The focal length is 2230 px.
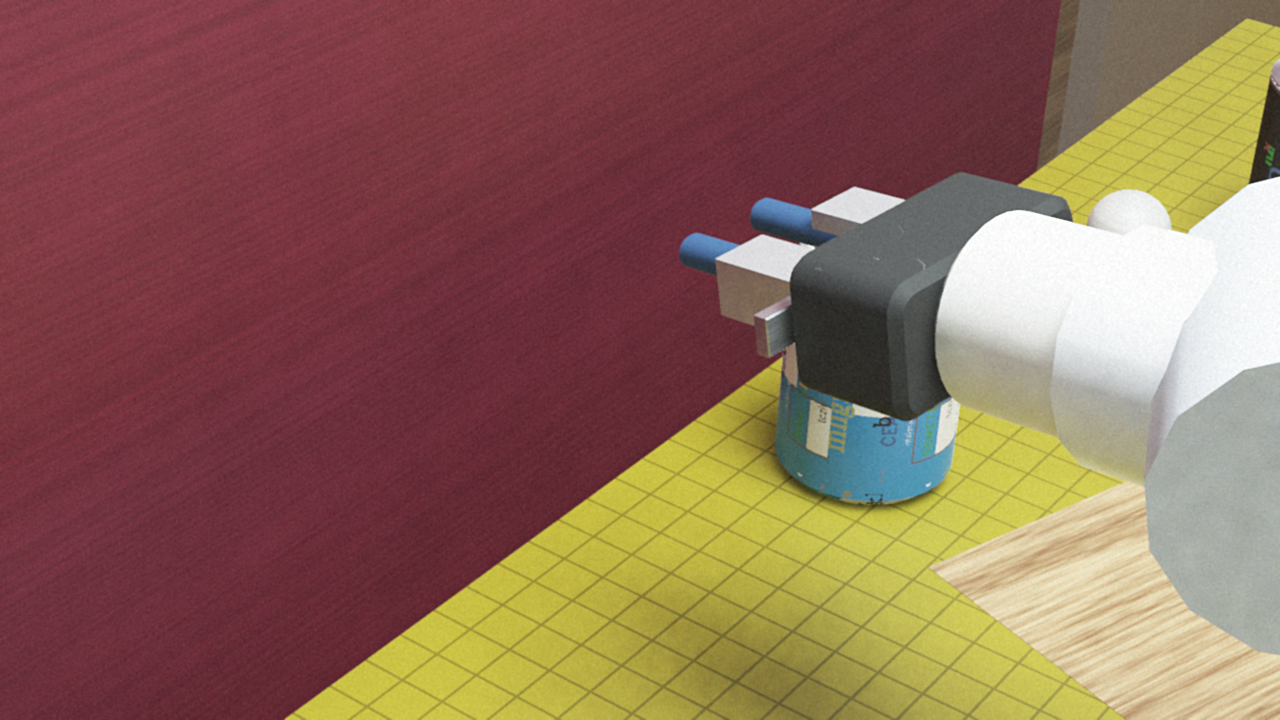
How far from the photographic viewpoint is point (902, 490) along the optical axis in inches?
37.36

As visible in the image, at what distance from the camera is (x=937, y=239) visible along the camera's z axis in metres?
0.713

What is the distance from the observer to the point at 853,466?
3.088 feet

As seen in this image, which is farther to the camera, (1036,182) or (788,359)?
(1036,182)

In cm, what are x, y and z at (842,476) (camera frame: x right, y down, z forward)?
(8.6, 4.9, 94.5)

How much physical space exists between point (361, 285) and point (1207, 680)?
1.319ft

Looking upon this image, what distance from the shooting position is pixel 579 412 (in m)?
1.191

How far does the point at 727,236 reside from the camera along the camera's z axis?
1257 mm

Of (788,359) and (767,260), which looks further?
(788,359)

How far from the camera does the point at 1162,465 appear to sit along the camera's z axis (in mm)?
597

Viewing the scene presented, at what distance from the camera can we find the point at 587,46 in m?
1.078

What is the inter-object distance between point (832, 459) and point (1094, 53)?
1547mm

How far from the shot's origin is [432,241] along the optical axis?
1.030 metres

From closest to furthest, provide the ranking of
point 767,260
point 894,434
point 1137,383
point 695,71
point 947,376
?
point 1137,383 → point 947,376 → point 767,260 → point 894,434 → point 695,71

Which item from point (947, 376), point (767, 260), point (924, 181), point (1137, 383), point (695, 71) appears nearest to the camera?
point (1137, 383)

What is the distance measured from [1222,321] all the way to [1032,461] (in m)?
0.386

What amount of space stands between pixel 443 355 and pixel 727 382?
28.9 centimetres

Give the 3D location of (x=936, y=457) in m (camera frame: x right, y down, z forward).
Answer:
(0.127, 0.042, 0.951)

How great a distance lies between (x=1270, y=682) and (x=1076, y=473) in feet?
0.491

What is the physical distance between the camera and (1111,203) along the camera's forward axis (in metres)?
1.121

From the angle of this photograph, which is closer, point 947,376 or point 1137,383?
point 1137,383

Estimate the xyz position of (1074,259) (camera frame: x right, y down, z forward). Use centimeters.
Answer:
(13.1, -3.0, 67.2)

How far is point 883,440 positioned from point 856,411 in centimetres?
1.8
